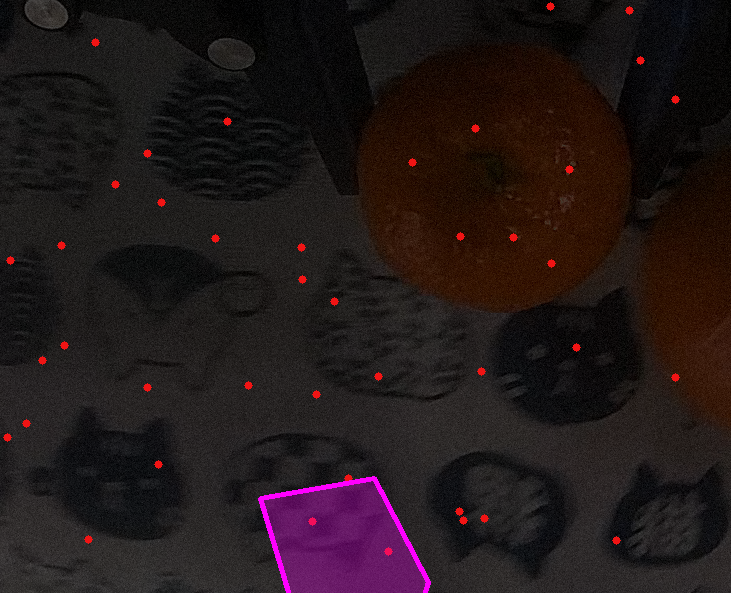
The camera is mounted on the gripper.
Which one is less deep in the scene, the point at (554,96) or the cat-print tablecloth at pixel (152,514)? the point at (554,96)
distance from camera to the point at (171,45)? 148 mm
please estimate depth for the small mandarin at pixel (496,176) 92 mm
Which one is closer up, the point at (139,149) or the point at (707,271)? the point at (707,271)
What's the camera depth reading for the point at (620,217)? 97 mm
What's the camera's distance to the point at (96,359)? 164 mm
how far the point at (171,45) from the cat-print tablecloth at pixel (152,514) 117 mm
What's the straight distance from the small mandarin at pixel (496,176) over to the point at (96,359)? 122 mm
